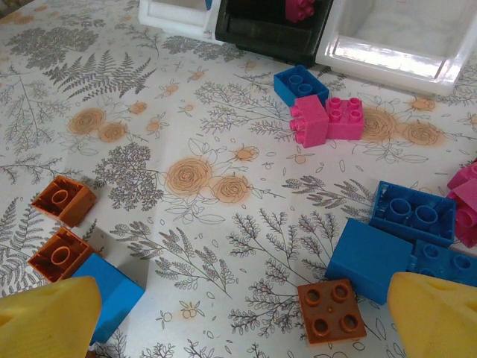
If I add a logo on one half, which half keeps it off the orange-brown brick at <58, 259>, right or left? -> right
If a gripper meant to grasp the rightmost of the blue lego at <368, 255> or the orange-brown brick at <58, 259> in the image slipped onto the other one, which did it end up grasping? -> the orange-brown brick
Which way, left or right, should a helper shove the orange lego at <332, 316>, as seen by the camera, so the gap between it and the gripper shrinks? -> left
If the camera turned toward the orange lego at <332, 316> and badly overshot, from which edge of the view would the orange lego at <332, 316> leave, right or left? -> left
